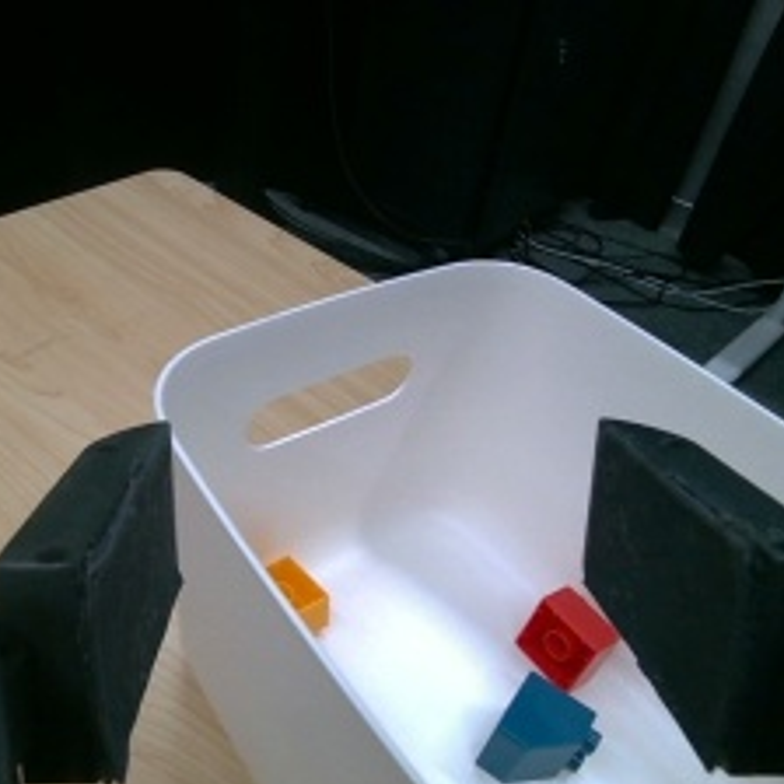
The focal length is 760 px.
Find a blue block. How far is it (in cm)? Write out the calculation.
Location: (547, 740)
Edges: (516, 779), (571, 697)
Span in pixels = sqrt((571 - 516)**2 + (779 - 697)**2) = 99 px
Actual span ~ 3.8 cm
Depth = focal length * actual span / span in pixels = 760 * 3.8 / 99 = 29.2 cm
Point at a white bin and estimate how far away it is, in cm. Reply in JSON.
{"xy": [421, 498], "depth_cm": 37.7}
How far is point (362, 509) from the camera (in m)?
0.367
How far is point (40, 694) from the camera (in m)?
0.068
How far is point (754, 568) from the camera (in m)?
0.067
